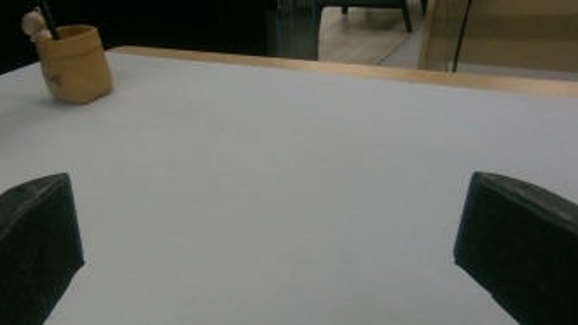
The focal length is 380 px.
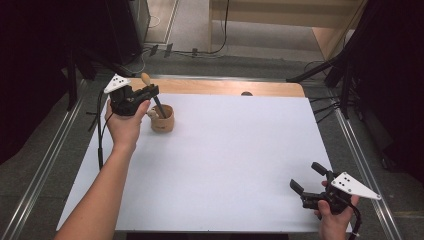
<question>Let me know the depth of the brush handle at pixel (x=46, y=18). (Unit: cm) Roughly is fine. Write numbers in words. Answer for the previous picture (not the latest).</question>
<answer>Forty-four centimetres</answer>
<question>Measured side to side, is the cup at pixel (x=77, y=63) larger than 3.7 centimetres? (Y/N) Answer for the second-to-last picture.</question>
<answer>Y</answer>
